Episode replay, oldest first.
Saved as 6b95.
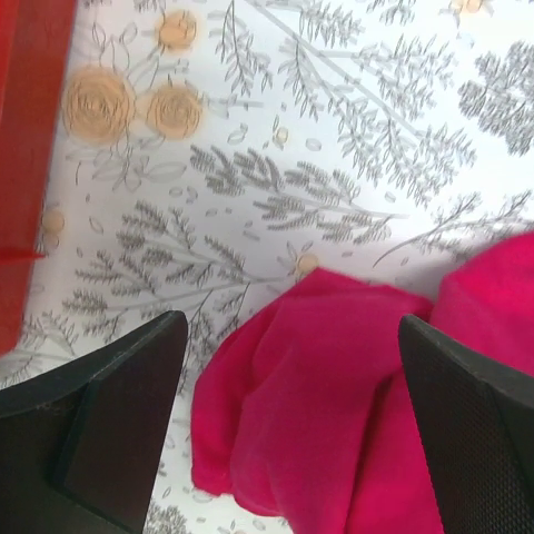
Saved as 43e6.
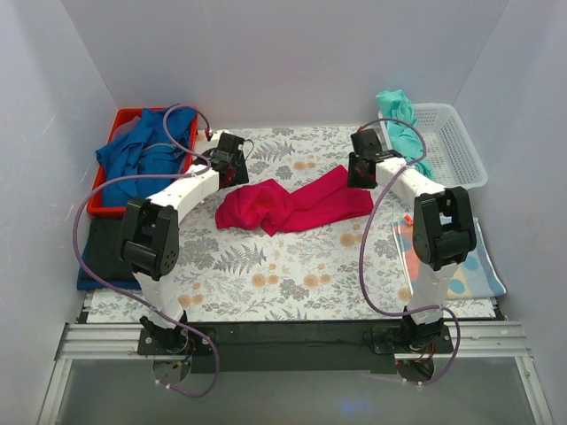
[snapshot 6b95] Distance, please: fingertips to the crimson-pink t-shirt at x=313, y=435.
Approx. 5.9 cm.
